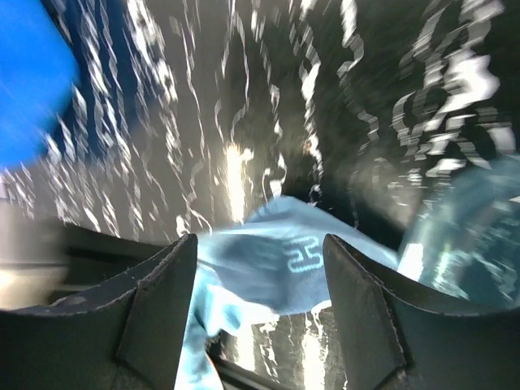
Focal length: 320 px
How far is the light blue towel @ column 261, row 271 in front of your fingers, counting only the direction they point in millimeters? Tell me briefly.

66 mm along the approach axis.

